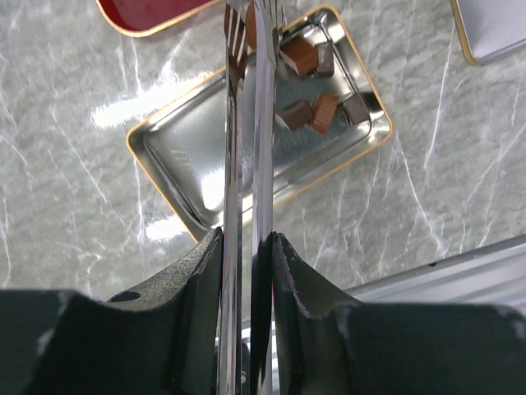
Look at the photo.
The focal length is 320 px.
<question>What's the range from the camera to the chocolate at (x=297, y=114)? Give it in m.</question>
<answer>Approximately 0.276 m.</answer>
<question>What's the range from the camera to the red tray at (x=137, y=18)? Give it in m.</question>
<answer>Approximately 0.272 m.</answer>
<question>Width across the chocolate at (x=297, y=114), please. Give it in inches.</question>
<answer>1.2 in, roughly.</answer>
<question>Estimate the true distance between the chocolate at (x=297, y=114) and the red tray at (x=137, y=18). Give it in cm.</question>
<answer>15.9 cm or so.</answer>
